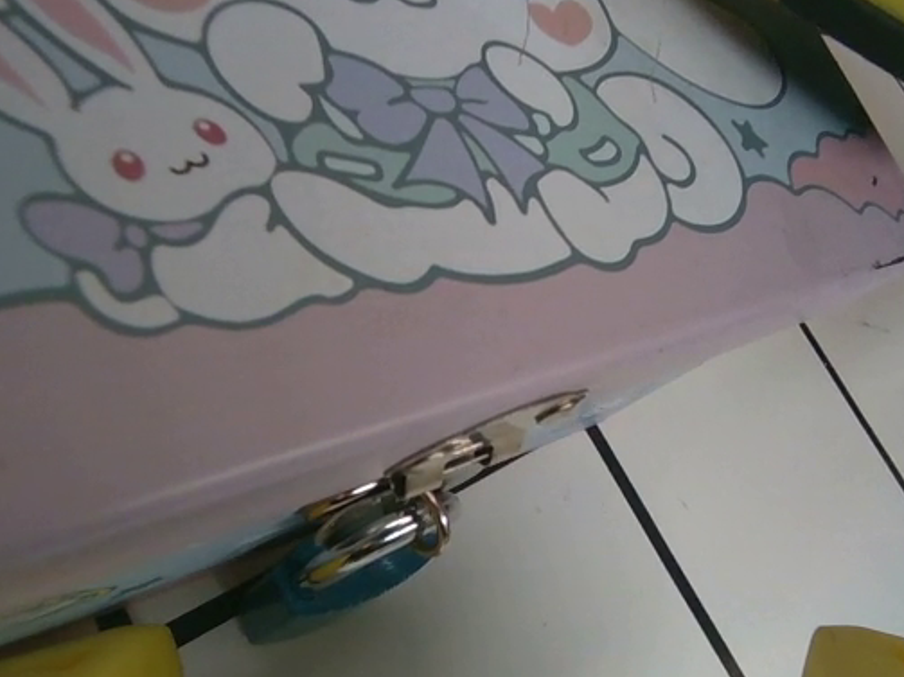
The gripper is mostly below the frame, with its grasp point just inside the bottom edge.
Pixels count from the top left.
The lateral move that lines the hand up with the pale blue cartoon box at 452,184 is 4 mm left.
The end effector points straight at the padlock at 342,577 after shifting 20 mm left and 8 mm up.
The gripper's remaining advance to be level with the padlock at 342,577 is 6 mm.
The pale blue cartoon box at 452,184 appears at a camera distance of 60 mm.
